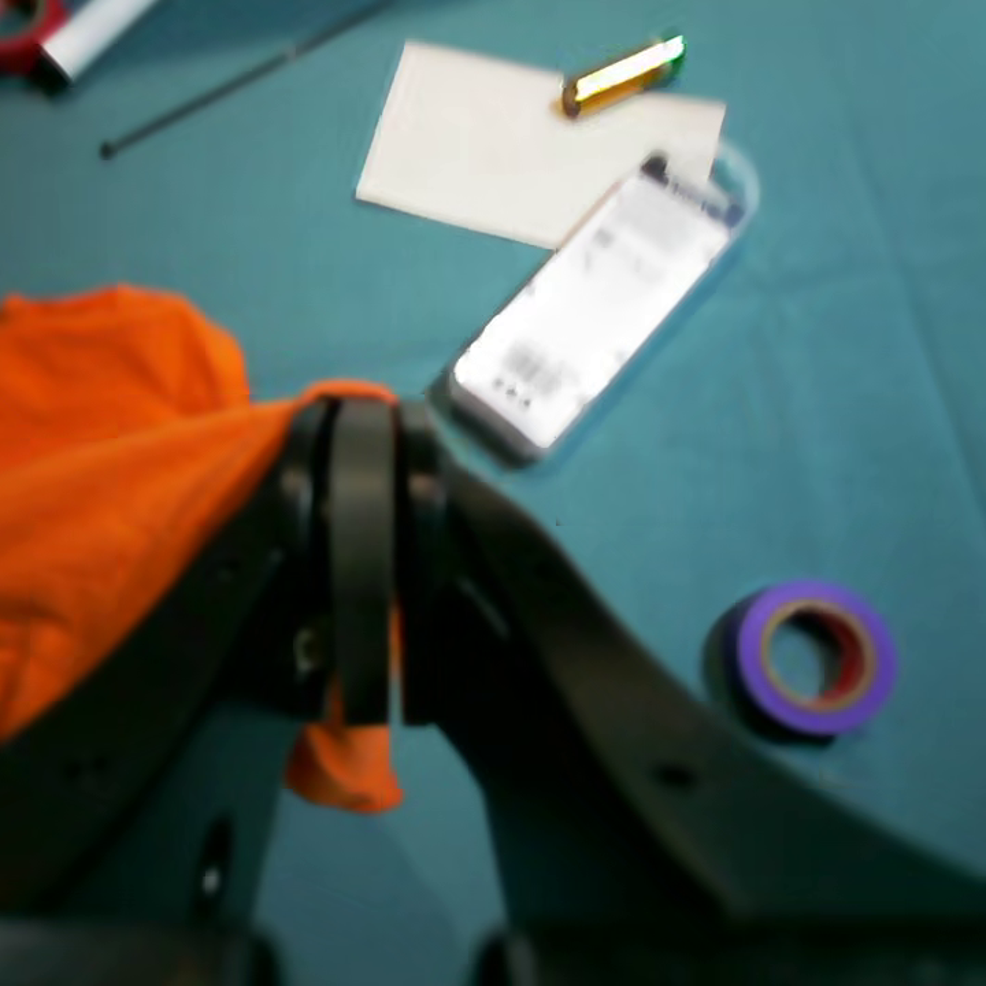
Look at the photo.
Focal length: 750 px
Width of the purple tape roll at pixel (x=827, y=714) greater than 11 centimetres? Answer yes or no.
No.
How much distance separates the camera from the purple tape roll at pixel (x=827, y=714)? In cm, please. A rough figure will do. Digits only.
25
